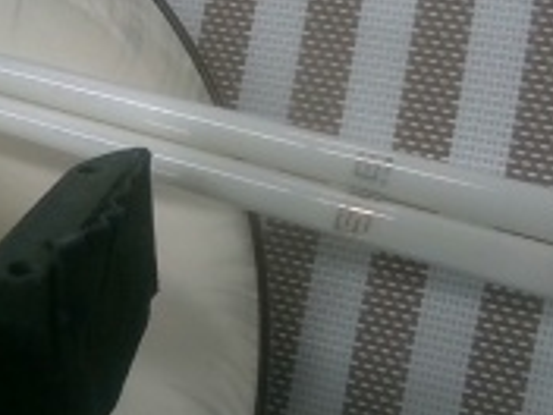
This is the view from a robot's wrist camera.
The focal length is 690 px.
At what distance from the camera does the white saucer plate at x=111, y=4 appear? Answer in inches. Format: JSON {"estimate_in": 5.1}
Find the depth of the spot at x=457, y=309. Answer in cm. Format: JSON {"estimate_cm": 13.6}
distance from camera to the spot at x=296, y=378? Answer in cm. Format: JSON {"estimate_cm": 14.5}
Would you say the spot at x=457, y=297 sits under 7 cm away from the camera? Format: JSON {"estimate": false}
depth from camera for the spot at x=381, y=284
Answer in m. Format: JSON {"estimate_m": 0.140}
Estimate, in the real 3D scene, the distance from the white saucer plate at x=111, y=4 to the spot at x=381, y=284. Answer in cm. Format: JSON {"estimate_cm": 7.7}
